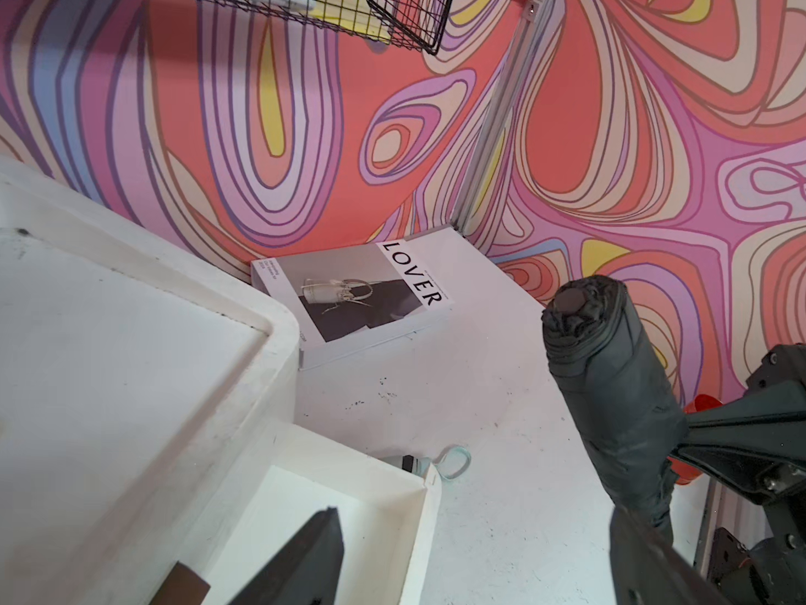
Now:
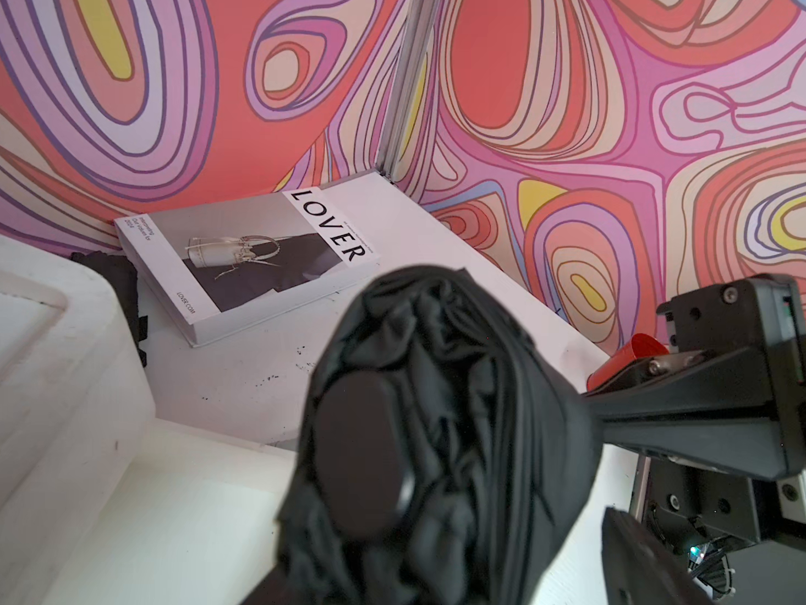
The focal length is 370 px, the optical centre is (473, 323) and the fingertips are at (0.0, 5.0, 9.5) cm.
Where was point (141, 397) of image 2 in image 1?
[291, 405]
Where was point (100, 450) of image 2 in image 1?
[267, 441]
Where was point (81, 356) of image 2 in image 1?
[280, 367]
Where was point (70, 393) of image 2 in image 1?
[272, 393]
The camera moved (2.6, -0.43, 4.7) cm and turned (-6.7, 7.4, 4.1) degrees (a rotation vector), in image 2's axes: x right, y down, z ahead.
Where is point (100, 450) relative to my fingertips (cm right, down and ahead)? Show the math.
Match in image 1: (267, 441)
Lens distortion: small
Without the rotation = (267, 441) rotated by (6.7, -7.4, -4.1) degrees = (216, 419)
Shift in x = 216 - 100 = 116 px
Pixels from centre = 216 - 473 = -257 px
Depth = (focal length · move right - pixels from centre · move ahead) / shift = (370 · 2.6 - (-257) · 4.7) / 116 = (962 - (-1207.9)) / 116 = 2169.9 / 116 = 18.7 cm
Right of the camera ≈ -18.9 cm
Down from the camera ≈ 6.0 cm
From the fingertips = (right, down, depth) - fingertips = (-18.9, 6.0, 18.7) - (0.0, 5.0, 9.5) = (-18.9, 1.0, 9.2) cm
Between the fingers? no
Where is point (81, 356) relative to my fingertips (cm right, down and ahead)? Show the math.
Match in image 1: (280, 367)
Lens distortion: small
Without the rotation = (280, 367) rotated by (6.7, -7.4, -4.1) degrees = (219, 342)
Shift in x = 219 - 81 = 138 px
Pixels from centre = 219 - 473 = -254 px
Depth = (focal length · move right - pixels from centre · move ahead) / shift = (370 · 2.6 - (-254) · 4.7) / 138 = (962 - (-1193.8)) / 138 = 2155.8 / 138 = 15.6 cm
Right of the camera = (x - centre x) · depth / focal length = (81 - 473) · 15.6 / 370 = -16.5 cm
Down from the camera = (y - centre y) · depth / focal length = (356 - 323) · 15.6 / 370 = 1.4 cm
From the fingertips = (right, down, depth) - fingertips = (-16.5, 1.4, 15.6) - (0.0, 5.0, 9.5) = (-16.5, -3.6, 6.1) cm
Between the fingers? no
